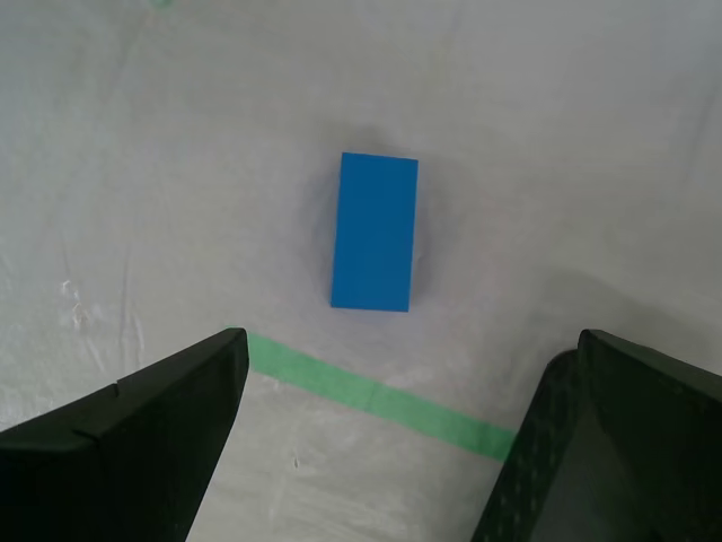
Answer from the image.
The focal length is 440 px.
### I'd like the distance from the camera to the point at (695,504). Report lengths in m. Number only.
0.073

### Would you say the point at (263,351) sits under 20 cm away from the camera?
nope

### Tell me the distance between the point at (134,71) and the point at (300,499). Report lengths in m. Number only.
0.261

